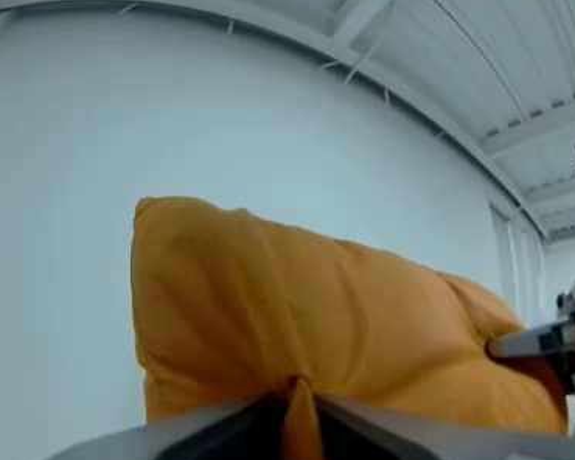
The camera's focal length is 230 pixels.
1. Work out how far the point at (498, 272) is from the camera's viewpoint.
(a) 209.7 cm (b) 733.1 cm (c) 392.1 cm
(a)
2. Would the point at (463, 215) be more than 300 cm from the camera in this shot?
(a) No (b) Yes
(a)
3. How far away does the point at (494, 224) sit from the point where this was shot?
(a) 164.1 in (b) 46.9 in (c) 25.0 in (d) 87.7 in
(d)
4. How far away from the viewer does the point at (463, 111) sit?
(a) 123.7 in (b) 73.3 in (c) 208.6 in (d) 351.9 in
(b)
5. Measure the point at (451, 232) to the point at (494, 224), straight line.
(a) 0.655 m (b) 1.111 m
(b)
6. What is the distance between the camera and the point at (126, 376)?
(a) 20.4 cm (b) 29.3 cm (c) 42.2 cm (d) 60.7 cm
(d)
